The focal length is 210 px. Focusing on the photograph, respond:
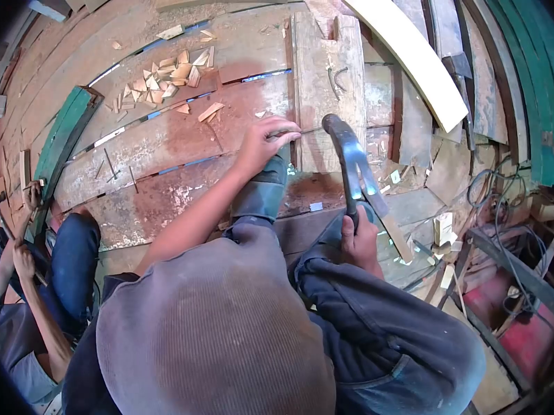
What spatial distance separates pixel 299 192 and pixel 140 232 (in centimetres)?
47.0

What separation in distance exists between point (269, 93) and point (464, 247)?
810 millimetres

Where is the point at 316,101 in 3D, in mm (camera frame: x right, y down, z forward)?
(73, -198, 354)

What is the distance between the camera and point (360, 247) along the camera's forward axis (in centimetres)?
33.8

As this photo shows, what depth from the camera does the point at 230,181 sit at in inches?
13.54

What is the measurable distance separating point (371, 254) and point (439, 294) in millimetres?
657

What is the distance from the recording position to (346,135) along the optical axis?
0.692 feet

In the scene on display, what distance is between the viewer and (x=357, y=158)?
0.207m

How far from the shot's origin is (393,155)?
44.1 cm

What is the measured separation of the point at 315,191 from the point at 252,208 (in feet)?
0.522

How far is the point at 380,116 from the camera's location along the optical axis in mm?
420

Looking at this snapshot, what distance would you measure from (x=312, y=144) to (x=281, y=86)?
148mm

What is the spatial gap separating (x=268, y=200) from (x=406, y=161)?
324 millimetres

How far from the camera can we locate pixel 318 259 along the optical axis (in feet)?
1.350

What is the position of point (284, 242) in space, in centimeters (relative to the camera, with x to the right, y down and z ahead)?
(2.0, 8.9, 54.1)

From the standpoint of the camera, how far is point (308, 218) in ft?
1.687

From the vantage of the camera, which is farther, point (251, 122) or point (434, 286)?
point (434, 286)

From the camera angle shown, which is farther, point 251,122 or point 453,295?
point 453,295

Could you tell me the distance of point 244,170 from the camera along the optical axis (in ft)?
1.155

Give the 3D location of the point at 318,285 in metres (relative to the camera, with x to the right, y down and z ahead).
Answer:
(0.083, 0.159, 0.405)
